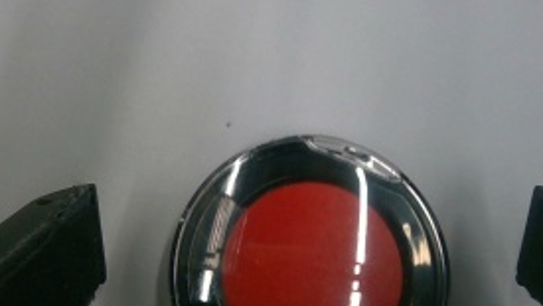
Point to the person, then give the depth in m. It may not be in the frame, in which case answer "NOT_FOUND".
NOT_FOUND
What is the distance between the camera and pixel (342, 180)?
approx. 0.101 m
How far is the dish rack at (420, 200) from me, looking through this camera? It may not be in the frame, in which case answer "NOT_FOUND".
NOT_FOUND
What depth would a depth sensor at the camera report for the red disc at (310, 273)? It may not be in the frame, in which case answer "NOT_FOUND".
approx. 0.094 m
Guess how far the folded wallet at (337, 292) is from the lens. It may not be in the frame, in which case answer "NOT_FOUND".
NOT_FOUND
